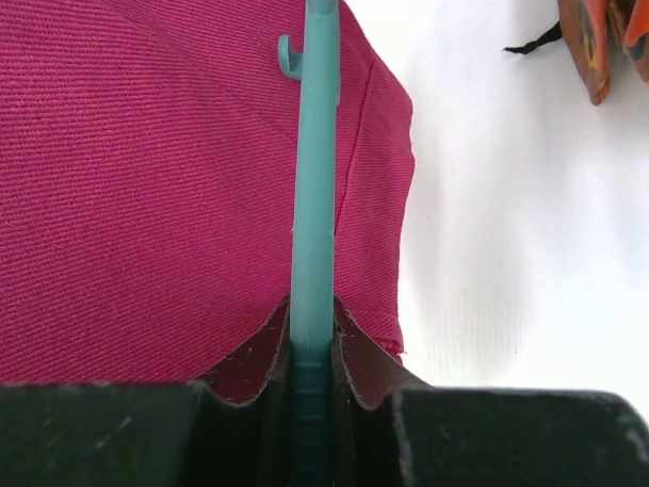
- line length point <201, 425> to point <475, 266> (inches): 14.6
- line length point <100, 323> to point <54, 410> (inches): 3.5
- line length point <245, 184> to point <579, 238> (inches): 11.8
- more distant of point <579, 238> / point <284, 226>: point <579, 238>
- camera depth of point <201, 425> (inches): 1.5
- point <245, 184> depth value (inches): 5.7
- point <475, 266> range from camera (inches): 14.8
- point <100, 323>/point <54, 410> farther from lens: point <100, 323>
